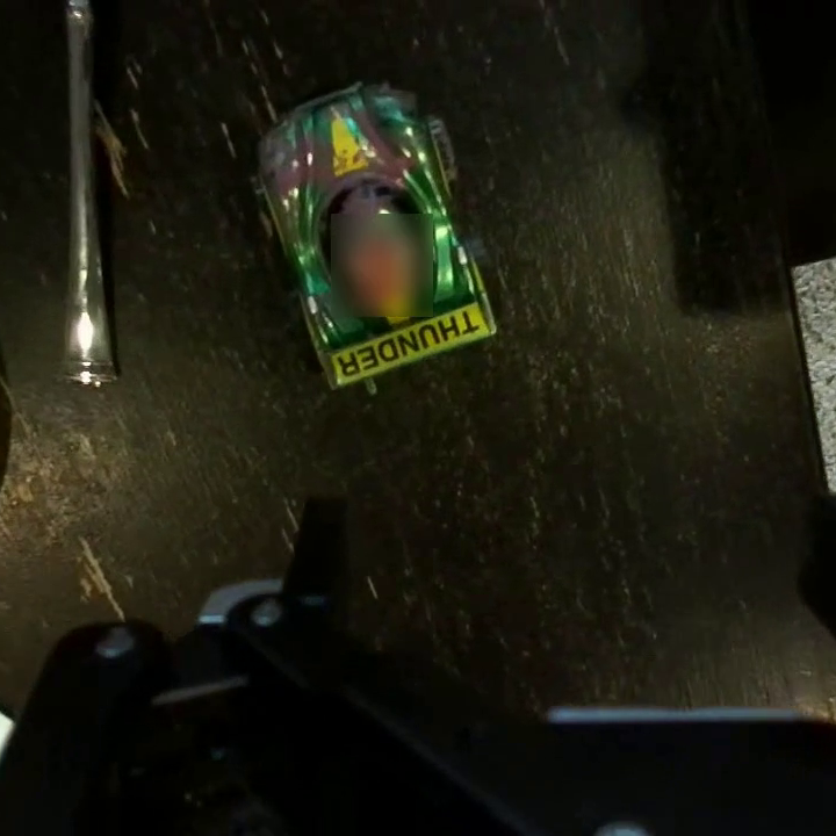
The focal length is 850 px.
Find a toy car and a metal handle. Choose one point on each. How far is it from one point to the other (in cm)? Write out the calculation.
Toy car: pixel (354, 155), depth ≈ 23.8 cm
Metal handle: pixel (86, 338), depth ≈ 27.8 cm
Difference across the image ≈ 10.2 cm
Depth difference = 27.8 - 23.8 = 4.0 cm
Total distance = sqrt(difference across the image^2 + depth difference^2) = sqrt(10.2^2 + 4.0^2) = 11.0 cm
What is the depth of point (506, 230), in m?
0.281
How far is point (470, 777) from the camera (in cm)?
7.8
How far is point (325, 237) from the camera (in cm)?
23.9
